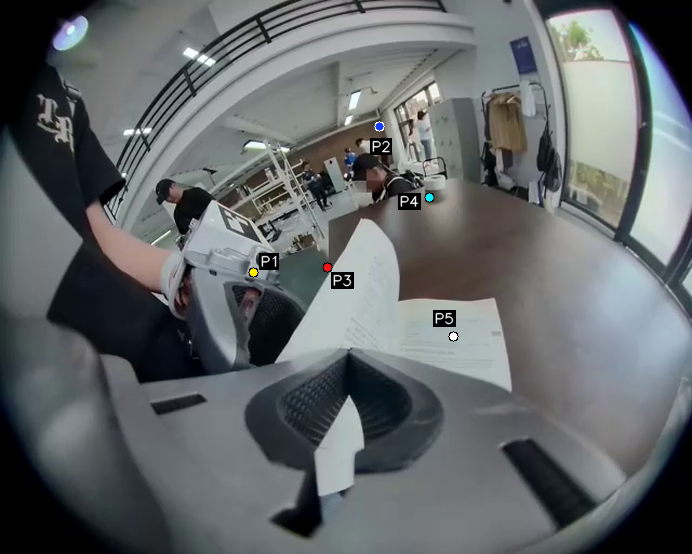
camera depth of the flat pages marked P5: 206 mm
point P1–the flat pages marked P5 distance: 272 mm
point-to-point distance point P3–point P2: 6054 mm
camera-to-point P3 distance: 2050 mm
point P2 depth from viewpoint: 4707 mm
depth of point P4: 687 mm
